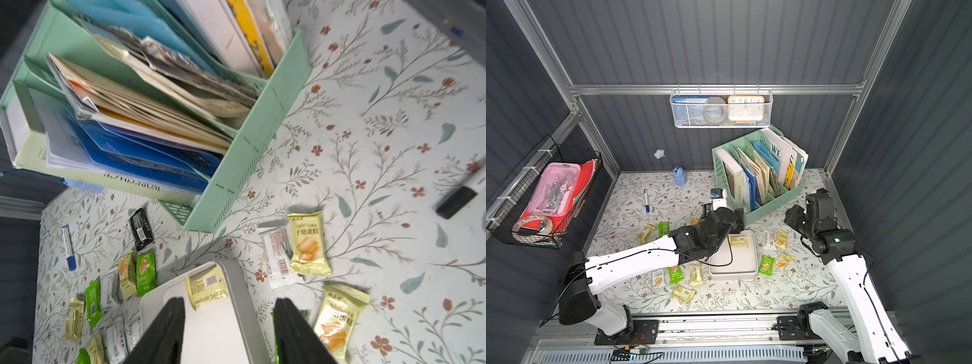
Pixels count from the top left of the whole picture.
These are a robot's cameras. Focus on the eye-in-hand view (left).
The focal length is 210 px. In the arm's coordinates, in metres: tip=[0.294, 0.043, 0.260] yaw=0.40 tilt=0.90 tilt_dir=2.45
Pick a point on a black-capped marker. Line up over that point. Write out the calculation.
Black-capped marker: at (481, 178)
Going straight down, the gripper lands at: (319, 276)
Offset right in the image ≈ 0.179 m
Offset up in the image ≈ 0.101 m
Image right, in the arm's axes = (cos(yaw), sin(yaw)) = (cos(0.40), sin(0.40)) = (0.921, 0.389)
Image up, in the arm's axes = (-sin(yaw), cos(yaw)) = (-0.389, 0.921)
Move = offset right * image right + offset up * image up = 0.179 * (0.921, 0.389) + 0.101 * (-0.389, 0.921) = (0.126, 0.163) m
Goal = tip + move = (0.294, 0.043) + (0.126, 0.163) = (0.420, 0.206) m
Length of the move = sqrt(0.126^2 + 0.163^2) = 0.206 m
Already lined up (within 0.02 m)? 0.206 >= 0.02, so no
